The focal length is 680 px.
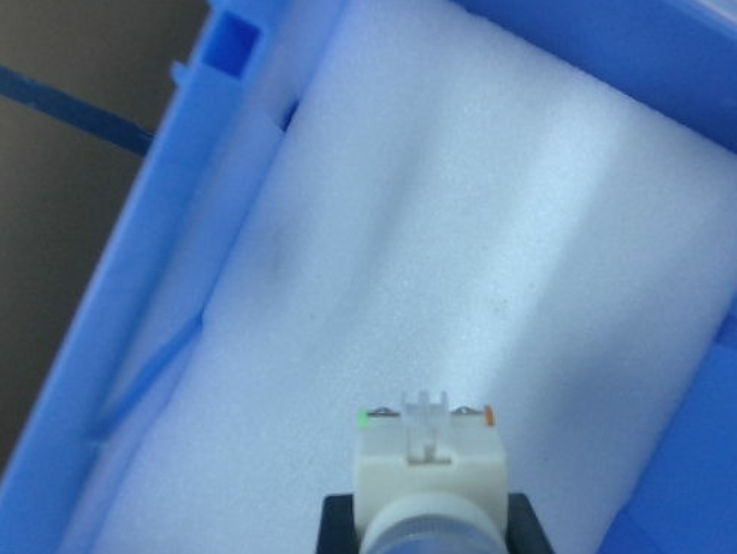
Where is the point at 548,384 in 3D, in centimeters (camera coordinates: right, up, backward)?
(7.3, -4.4, -27.7)

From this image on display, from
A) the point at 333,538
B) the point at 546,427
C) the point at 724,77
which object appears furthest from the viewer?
the point at 546,427

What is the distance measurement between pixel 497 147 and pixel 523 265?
1.87 inches

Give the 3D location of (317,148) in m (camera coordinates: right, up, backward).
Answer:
(-0.019, 0.048, -0.258)

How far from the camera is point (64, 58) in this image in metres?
0.26

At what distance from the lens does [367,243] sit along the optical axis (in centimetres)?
26.4

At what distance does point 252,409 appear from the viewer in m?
0.27

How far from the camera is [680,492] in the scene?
9.98 inches

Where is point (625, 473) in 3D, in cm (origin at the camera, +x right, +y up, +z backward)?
(10.7, -8.1, -28.2)

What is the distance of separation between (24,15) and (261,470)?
194mm

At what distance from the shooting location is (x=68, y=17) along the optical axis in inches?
10.08

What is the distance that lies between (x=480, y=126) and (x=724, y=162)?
9.8 centimetres

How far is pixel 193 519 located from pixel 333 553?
0.16 m

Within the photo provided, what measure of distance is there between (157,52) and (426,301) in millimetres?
140

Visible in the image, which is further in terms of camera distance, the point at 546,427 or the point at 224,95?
the point at 546,427

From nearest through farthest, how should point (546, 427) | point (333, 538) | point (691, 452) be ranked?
point (333, 538) → point (691, 452) → point (546, 427)

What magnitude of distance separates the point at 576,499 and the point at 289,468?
0.393 feet

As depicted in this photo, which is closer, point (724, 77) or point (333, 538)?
point (333, 538)

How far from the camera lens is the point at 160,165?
13.3 cm

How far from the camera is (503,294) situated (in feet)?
0.89

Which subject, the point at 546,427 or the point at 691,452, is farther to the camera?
the point at 546,427

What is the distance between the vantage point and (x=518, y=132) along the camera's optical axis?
26.3cm

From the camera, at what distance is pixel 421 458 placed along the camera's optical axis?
0.467 ft
